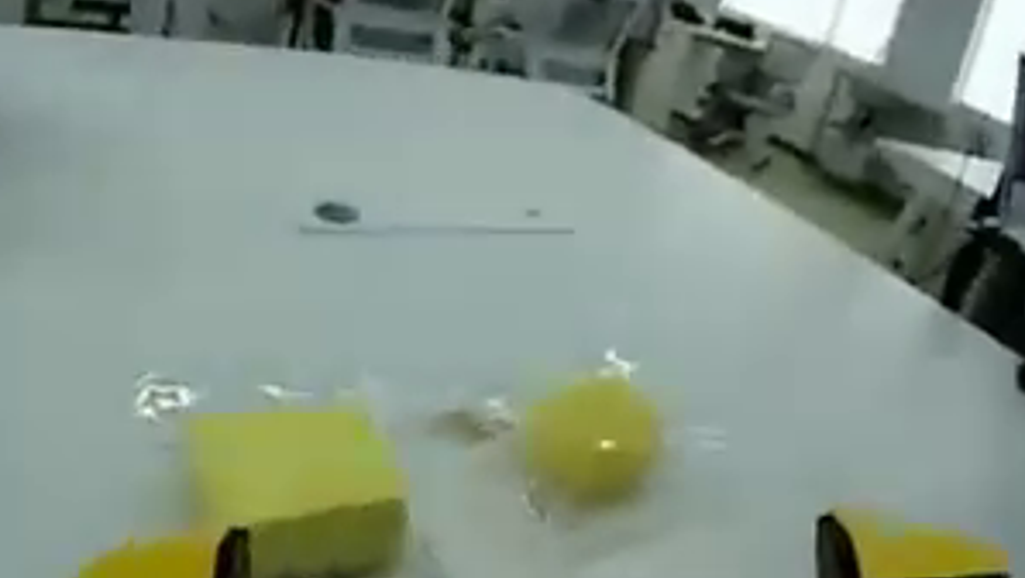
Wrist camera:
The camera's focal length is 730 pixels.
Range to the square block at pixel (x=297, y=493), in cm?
27.2 cm
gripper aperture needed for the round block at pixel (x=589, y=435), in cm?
7.8 cm
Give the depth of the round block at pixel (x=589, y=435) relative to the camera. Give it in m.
0.372 m
